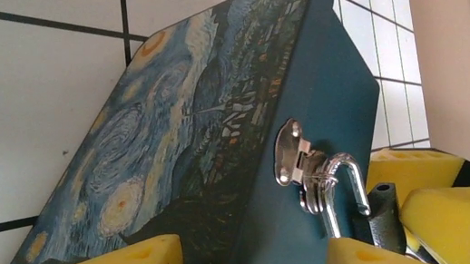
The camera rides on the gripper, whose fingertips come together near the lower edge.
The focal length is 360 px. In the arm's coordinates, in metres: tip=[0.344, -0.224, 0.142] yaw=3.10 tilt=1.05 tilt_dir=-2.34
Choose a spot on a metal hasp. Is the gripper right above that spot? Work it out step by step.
Metal hasp: at (303, 166)
Going straight down, the gripper lands at: (254, 254)
Gap right in the picture ~ 0.024 m
Gap up in the picture ~ 0.025 m
Picture right, in the arm's axes = (cos(yaw), sin(yaw)) = (cos(3.10), sin(3.10)) = (-0.999, 0.042)
Picture up, in the arm's axes = (-sin(yaw), cos(yaw)) = (-0.042, -0.999)
Move = gap right * picture right + gap up * picture up = 0.024 * (-0.999, 0.042) + 0.025 * (-0.042, -0.999) = (-0.025, -0.024) m
Target = tip + move = (0.344, -0.224) + (-0.025, -0.024) = (0.319, -0.248) m
Distance to move = sqrt((-0.025)**2 + (-0.024)**2) = 0.035 m
Lined up (within 0.02 m)? 0.035 >= 0.02, so no
